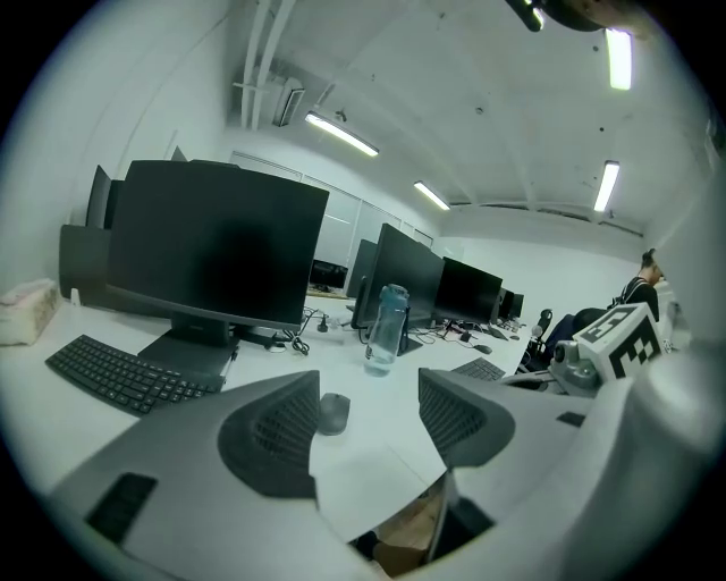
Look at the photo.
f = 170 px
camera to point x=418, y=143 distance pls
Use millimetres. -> Maybe 2541 millimetres.
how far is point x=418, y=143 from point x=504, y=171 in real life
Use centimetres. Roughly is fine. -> Close to 180 centimetres.
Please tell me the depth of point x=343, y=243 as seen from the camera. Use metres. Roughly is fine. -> About 3.07 metres.
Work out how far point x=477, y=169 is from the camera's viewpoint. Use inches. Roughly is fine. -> It's about 107 inches away.
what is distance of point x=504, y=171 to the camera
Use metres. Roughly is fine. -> Estimated at 2.43 metres.
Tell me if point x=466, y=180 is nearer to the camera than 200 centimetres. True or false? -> false
